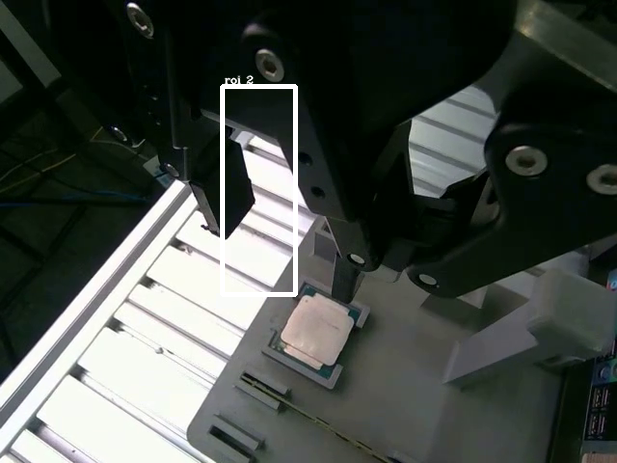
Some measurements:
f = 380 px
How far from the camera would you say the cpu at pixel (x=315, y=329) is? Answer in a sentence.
The photo places the cpu at pixel (x=315, y=329) at a depth of 27.2 cm.
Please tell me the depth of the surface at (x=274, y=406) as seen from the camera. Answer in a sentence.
From the viewpoint of this photo, the surface at (x=274, y=406) is 25.5 cm away.
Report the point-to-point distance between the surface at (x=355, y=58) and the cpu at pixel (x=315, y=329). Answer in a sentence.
The surface at (x=355, y=58) and the cpu at pixel (x=315, y=329) are 23.0 cm apart.
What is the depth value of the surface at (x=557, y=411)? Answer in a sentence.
The surface at (x=557, y=411) has a depth from the camera of 25.9 cm.
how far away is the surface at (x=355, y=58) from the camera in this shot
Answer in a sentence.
The surface at (x=355, y=58) lies at roughly 6.4 cm from the camera.
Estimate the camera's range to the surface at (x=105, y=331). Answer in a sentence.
From the look of it, the surface at (x=105, y=331) is 29.2 cm from the camera.
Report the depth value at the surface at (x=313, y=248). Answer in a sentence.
Along the camera's viewing axis, the surface at (x=313, y=248) is 31.8 cm out.
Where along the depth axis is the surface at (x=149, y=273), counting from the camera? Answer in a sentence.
The camera is separated from the surface at (x=149, y=273) by 31.5 cm.
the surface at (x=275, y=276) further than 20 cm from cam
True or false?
True
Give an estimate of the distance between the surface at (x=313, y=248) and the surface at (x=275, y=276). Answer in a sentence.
A string stretched from the surface at (x=313, y=248) to the surface at (x=275, y=276) would measure 3.7 cm.
